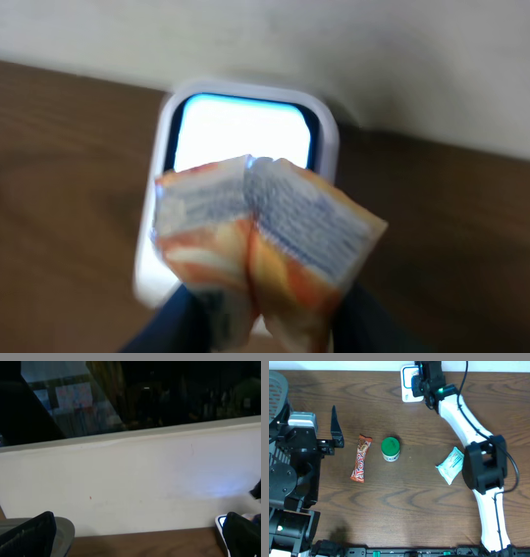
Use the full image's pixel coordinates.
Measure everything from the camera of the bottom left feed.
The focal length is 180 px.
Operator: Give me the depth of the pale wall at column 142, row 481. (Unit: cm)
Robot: I'd estimate 58cm.
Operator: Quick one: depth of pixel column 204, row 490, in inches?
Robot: The depth is 23in.
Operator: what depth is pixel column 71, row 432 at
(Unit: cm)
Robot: It's about 59cm away.
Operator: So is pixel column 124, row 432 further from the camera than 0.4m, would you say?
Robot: yes
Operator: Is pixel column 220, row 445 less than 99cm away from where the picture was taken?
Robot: yes
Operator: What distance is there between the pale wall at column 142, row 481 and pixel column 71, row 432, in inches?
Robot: I get 11in.
